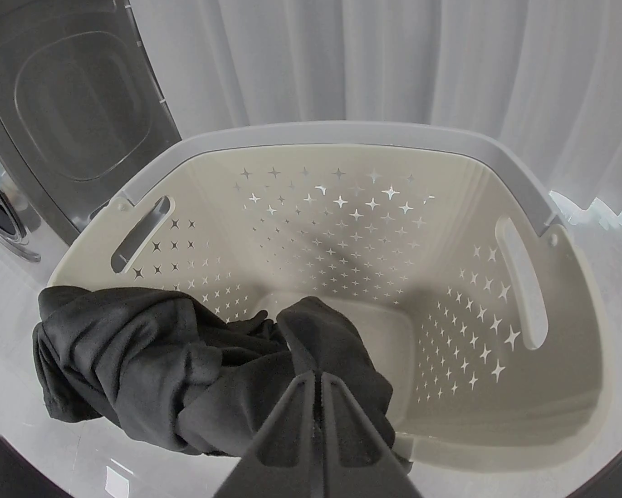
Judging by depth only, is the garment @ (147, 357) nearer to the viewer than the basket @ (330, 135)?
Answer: yep
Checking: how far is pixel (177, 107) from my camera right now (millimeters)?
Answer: It's roughly 488 mm from the lens.
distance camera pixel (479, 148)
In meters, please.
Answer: It's roughly 0.184 m from the lens.
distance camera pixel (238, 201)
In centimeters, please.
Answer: It's 33.3 cm away.
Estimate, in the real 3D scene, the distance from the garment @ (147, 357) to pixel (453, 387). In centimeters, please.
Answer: ~28.7 cm
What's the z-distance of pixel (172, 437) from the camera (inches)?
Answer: 3.5 in.
